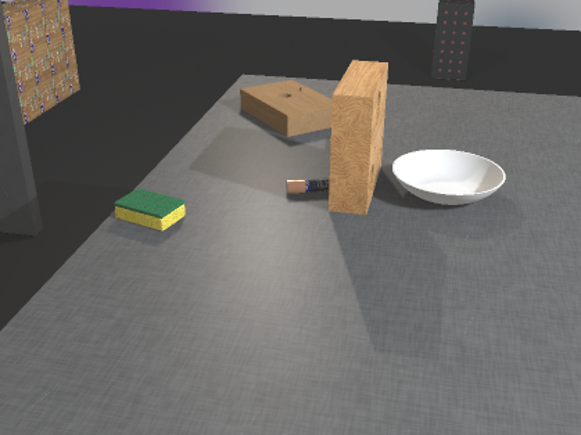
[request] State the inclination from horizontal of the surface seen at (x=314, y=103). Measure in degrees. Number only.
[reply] 1
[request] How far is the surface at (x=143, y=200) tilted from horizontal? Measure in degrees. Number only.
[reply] 0
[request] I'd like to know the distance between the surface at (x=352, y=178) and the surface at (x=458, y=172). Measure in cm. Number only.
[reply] 23.1
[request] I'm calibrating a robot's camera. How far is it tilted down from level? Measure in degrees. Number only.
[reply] 28
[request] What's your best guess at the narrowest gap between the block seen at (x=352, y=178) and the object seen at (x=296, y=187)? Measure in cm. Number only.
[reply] 0.8
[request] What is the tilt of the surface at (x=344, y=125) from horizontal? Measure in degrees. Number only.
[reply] 90
